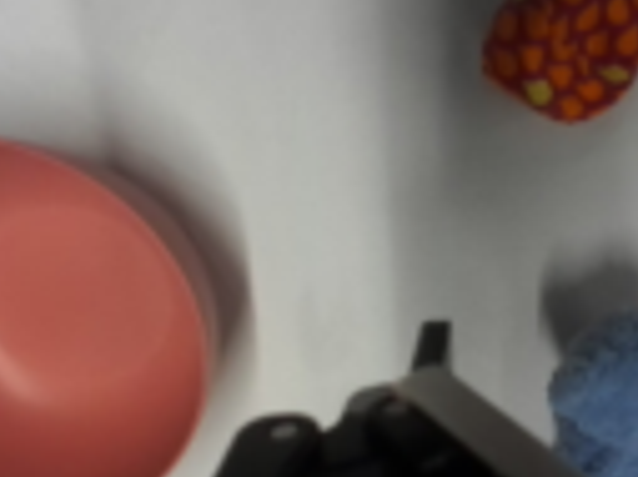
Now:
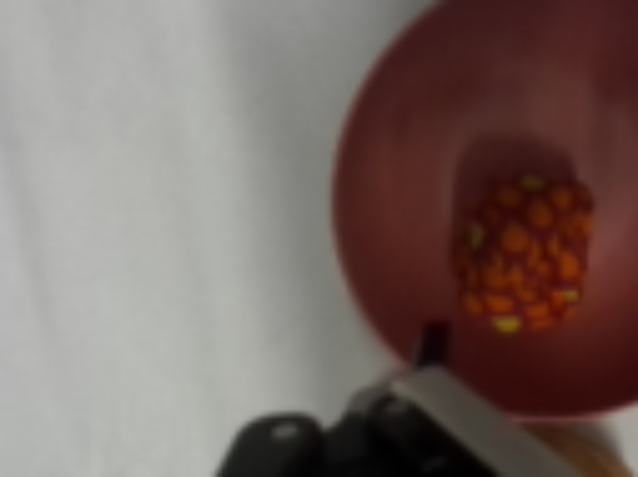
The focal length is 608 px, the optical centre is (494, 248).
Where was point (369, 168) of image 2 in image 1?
out of view
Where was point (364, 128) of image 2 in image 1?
out of view
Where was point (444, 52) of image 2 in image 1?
out of view
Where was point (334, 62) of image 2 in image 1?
out of view
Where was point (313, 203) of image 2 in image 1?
out of view
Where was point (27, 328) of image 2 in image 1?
out of view
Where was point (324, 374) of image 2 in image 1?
out of view
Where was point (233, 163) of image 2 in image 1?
out of view
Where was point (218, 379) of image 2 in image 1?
out of view
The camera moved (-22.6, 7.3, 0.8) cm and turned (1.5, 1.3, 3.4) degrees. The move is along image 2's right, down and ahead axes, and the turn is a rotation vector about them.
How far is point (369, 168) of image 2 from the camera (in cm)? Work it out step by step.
In image 1: out of view, so can't triangulate
Depth ≈ 23.3 cm
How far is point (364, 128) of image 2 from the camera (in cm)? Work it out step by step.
In image 1: out of view, so can't triangulate
Depth ≈ 21.8 cm
